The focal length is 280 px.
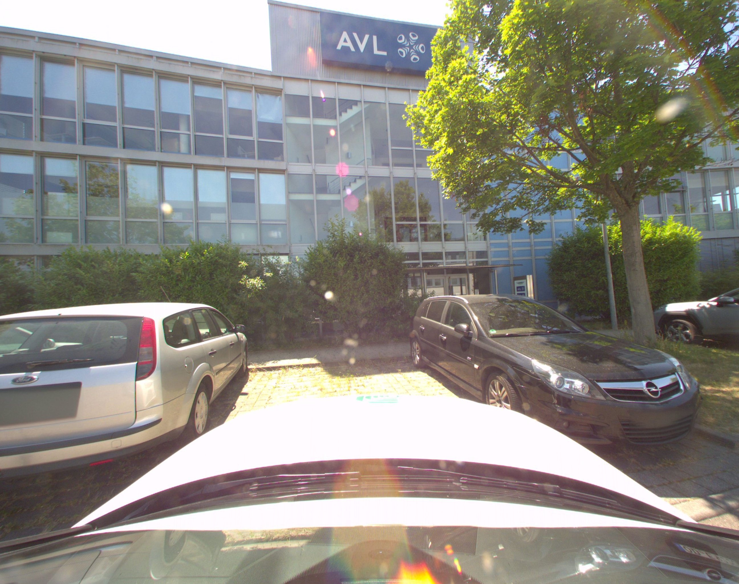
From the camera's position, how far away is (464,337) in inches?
149

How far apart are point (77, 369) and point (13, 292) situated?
859 centimetres

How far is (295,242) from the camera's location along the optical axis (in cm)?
1277

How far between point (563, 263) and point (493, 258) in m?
3.11

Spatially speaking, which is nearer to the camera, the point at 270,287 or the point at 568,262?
the point at 270,287

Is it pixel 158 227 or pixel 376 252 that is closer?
pixel 376 252

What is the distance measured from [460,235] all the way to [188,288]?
14.2 meters

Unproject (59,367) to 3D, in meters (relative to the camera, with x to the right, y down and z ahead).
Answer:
(-2.37, 0.57, 2.08)

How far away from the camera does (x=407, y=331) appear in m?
9.50

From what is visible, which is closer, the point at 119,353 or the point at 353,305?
the point at 119,353

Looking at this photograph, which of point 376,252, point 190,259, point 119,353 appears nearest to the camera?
point 119,353

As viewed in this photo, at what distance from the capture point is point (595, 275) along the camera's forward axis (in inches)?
400

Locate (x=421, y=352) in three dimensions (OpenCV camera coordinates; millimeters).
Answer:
(941, 1249, 5601)

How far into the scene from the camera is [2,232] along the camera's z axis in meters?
9.46

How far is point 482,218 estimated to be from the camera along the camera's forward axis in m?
6.77

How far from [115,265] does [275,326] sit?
473cm

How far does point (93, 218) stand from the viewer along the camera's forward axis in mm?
10259

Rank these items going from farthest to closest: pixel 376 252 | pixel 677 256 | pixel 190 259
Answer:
pixel 677 256
pixel 376 252
pixel 190 259

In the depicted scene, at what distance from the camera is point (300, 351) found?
7.52 m

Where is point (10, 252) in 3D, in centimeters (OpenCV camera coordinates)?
(-1230, -125, 933)

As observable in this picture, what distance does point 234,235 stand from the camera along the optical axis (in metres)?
11.6

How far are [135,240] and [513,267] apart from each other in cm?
1650

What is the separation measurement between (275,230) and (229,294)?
5230 millimetres
